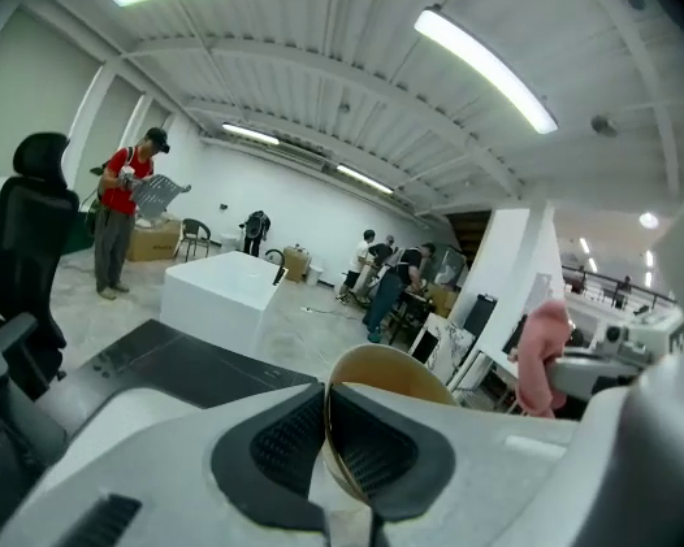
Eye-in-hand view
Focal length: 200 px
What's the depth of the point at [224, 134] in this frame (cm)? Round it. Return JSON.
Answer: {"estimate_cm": 383}
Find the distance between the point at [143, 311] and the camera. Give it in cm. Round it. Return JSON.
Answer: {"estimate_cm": 125}
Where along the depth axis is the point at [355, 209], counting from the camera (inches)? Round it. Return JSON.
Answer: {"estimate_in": 190}
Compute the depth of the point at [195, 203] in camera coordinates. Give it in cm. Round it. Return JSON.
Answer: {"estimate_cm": 412}
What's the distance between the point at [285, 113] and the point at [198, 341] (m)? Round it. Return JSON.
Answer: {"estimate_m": 3.79}
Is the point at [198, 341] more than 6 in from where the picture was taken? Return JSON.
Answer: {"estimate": true}
